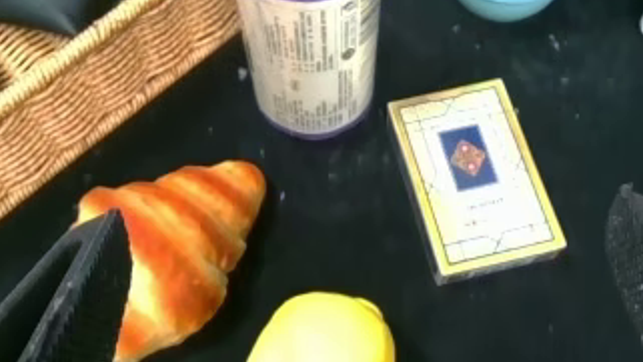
Q: Give the depth of the surface at (291, 59) relative to the camera. [millimeters] No need to be exact.
A: 290 millimetres
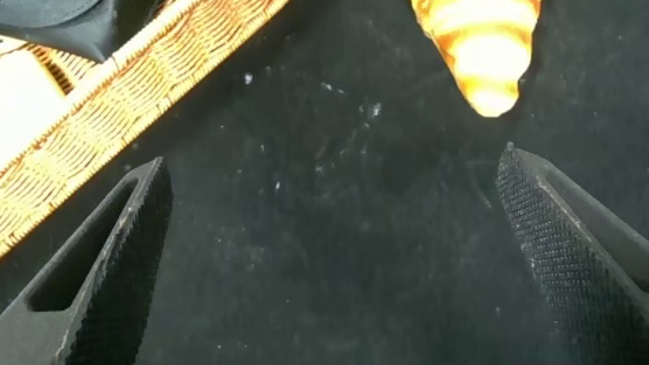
Q: Give the depth of the surface at (448, 175) relative to the camera. [millimeters] No need to be exact.
A: 274 millimetres
